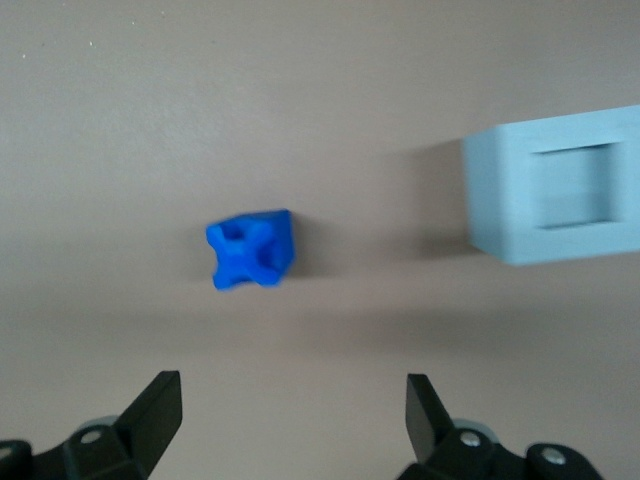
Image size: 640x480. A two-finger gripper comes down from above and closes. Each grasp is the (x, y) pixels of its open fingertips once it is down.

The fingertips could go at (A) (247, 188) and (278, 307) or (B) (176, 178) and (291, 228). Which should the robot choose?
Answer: A

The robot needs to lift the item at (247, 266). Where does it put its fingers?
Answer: [[207, 254], [297, 245]]

